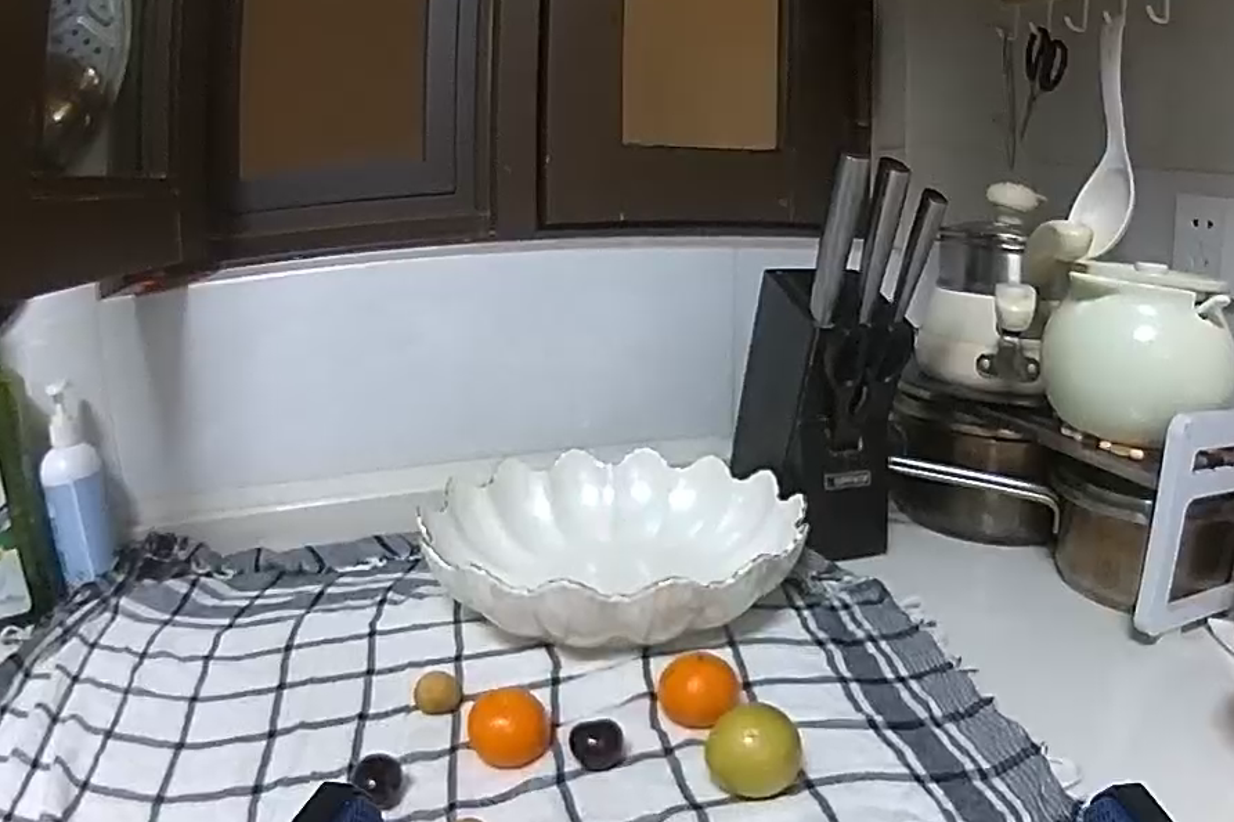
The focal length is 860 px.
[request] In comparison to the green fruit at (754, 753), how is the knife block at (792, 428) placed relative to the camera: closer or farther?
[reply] farther
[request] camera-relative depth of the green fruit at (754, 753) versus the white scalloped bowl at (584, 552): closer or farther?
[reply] closer
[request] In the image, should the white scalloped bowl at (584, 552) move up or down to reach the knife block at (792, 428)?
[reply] up
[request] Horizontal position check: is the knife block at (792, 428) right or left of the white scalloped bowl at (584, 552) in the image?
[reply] right
